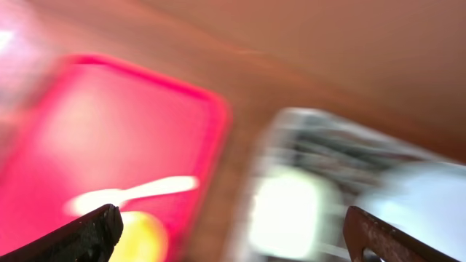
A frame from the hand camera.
the red tray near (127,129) left/right from fingers: Left: 17.7 cm
the red tray depth from viewpoint: 39.9 cm
